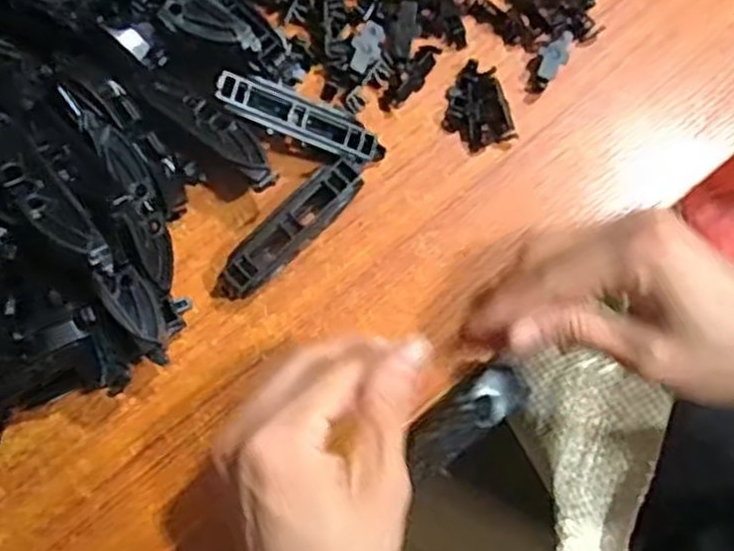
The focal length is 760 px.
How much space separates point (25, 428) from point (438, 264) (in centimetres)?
19.6

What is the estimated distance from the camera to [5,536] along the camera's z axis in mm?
322

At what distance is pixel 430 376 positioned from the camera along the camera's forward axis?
0.33 meters

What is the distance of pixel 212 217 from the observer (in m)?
0.35

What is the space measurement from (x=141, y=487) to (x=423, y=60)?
0.756ft

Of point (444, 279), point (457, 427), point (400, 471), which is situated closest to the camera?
point (400, 471)

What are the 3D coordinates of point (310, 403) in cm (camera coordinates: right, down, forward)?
(-1.9, 4.4, 25.8)

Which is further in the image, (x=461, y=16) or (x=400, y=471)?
(x=461, y=16)

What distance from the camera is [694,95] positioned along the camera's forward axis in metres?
0.36

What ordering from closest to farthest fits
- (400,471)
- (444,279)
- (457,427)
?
1. (400,471)
2. (457,427)
3. (444,279)

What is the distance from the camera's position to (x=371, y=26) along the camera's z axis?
1.172 ft

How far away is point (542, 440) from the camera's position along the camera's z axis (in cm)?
41.4

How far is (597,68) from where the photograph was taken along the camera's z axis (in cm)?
35.9

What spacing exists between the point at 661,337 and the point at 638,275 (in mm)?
24

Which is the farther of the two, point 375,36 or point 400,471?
point 375,36

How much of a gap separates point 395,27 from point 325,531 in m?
0.23

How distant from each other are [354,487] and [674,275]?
0.13 meters

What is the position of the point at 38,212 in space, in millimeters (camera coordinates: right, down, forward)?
(-121, -23, 281)

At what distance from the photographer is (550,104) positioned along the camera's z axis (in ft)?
1.17

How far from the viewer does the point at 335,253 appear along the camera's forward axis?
34.4 cm

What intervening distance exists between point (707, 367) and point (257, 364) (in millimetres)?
183

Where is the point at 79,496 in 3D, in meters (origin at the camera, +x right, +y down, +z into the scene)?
(-0.123, 0.095, 0.325)
